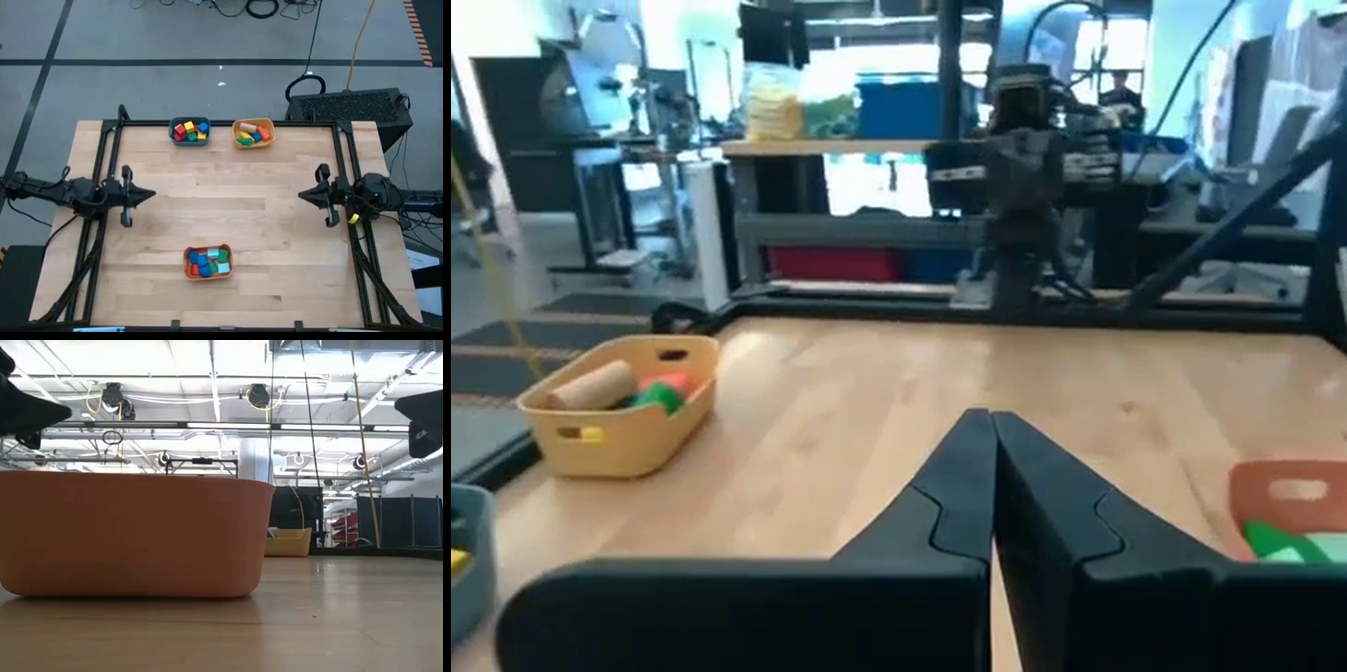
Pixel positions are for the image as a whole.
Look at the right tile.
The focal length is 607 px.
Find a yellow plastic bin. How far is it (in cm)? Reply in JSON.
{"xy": [620, 428], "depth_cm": 41.3}
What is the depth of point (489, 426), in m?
2.260
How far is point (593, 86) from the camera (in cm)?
386.0
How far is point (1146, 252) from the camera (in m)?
1.075
